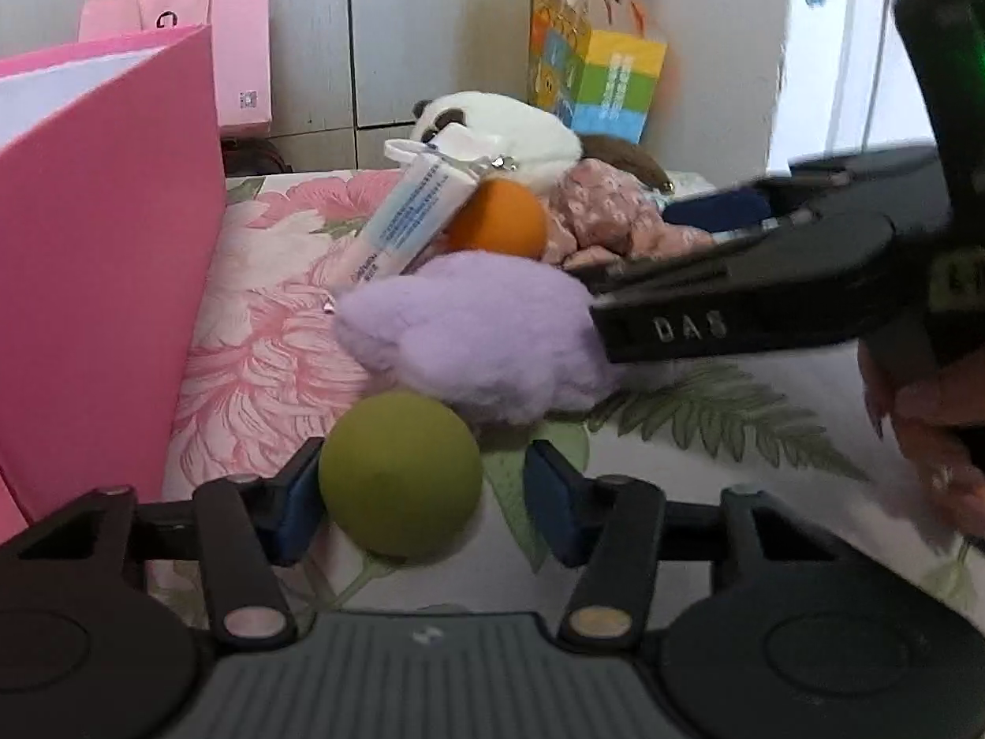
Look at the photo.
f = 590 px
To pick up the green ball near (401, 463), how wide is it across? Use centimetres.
My estimate is 3.6 centimetres.
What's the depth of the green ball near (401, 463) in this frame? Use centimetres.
Approximately 11.6 centimetres.
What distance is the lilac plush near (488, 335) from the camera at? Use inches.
I'd estimate 6.0 inches.
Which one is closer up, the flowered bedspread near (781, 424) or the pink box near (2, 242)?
The pink box, I think.
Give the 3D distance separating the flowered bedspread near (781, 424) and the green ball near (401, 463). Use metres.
Best guess: 0.147 metres.
